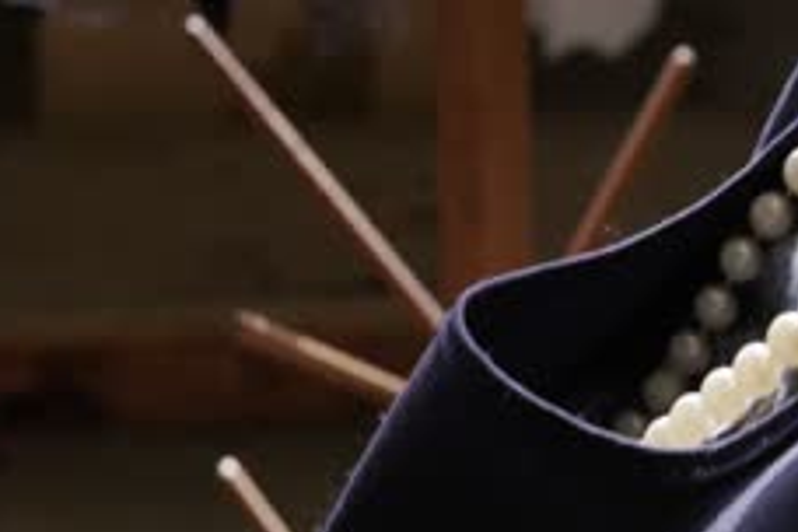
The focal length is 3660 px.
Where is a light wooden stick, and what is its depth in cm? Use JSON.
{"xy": [320, 180], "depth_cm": 119.8}
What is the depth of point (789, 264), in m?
0.905
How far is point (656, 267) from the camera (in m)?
0.912
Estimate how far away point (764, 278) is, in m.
0.912
